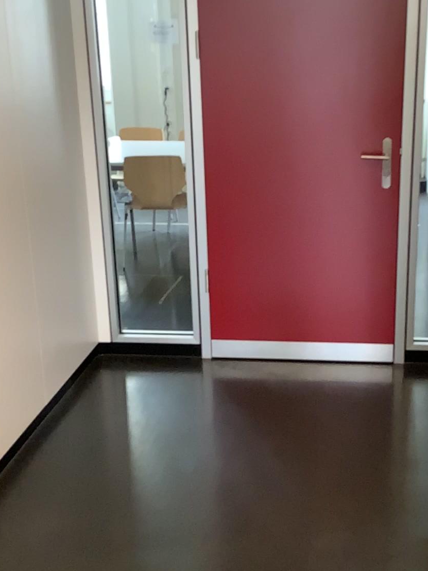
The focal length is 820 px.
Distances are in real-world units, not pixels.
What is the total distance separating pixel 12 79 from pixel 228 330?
1672 mm

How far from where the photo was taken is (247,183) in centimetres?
393

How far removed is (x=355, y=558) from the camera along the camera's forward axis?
2568 mm

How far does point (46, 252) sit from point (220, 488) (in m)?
1.28

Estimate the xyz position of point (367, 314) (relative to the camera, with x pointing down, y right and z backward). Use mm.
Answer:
(147, 767, -4051)

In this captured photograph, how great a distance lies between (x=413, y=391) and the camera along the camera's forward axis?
12.5ft

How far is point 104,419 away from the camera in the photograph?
3626mm

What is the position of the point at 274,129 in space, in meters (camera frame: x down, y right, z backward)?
(-0.73, 0.29, -3.83)

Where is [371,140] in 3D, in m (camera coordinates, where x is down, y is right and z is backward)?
(-0.68, 0.74, -3.78)

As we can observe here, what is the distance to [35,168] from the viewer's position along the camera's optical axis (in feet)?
11.2

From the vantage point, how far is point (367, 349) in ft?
13.5

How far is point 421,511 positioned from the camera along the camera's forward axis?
2.79 m

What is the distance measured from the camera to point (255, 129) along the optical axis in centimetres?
384

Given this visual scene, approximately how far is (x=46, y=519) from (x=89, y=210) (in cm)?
168

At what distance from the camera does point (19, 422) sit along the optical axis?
334 centimetres
